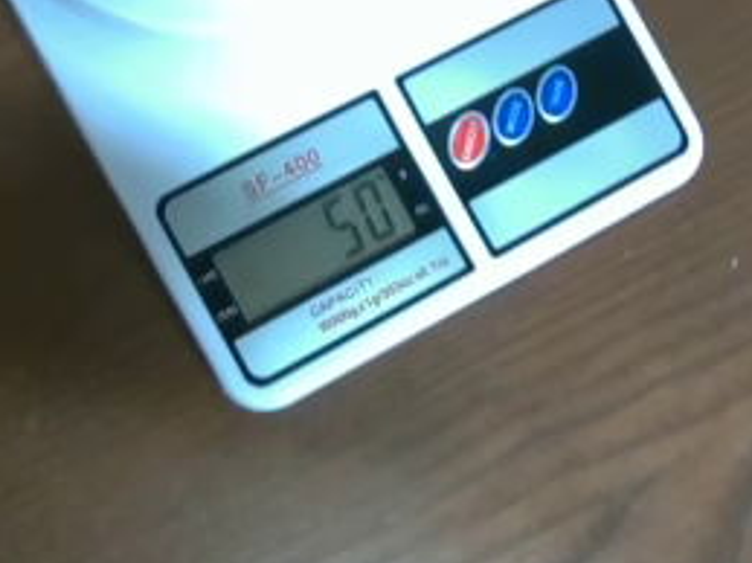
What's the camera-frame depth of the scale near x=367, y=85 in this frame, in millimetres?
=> 252 mm
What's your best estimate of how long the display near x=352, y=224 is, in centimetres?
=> 5.1 cm
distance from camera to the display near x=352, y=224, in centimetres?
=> 24.9 cm
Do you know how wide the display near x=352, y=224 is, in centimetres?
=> 2.0 cm
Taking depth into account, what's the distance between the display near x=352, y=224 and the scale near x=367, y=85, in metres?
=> 0.038 m
